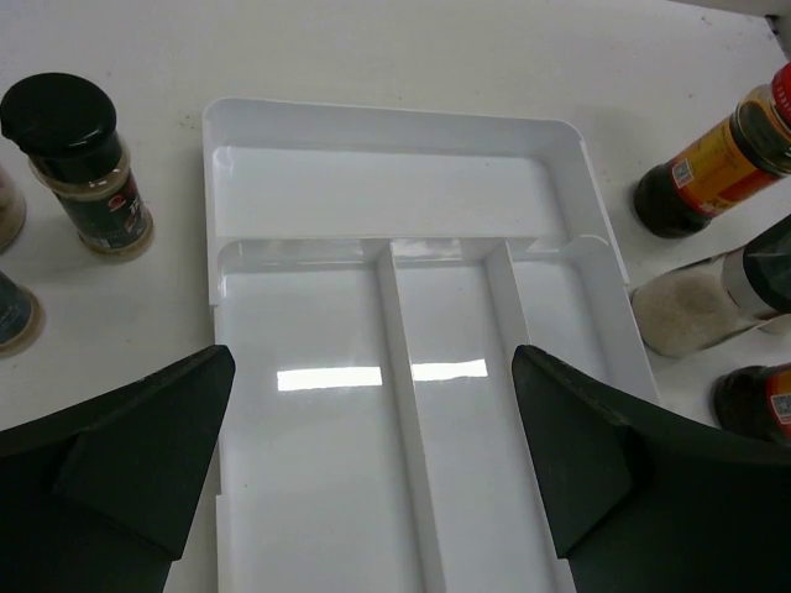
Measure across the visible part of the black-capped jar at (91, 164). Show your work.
True size ~ 10.3 cm
Endpoints: (27, 78), (149, 241)
Size in the image = sqrt((149 - 27)**2 + (241 - 78)**2) = 204 px
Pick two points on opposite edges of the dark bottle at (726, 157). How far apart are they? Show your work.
True size ~ 5.5 cm
Endpoints: (707, 132), (755, 193)
Size in the image = sqrt((755 - 707)**2 + (193 - 132)**2) = 78 px
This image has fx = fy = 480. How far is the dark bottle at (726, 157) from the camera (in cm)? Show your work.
Distance from the camera = focal length * true size / size in the image = 480 * 5.5 / 78 = 33.8 cm
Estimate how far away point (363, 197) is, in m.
0.340
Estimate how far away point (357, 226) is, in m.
0.331
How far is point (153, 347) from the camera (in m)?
0.270
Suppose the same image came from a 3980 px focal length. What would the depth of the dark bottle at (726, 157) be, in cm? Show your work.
Distance from the camera = focal length * true size / size in the image = 3980 * 5.5 / 78 = 280.6 cm
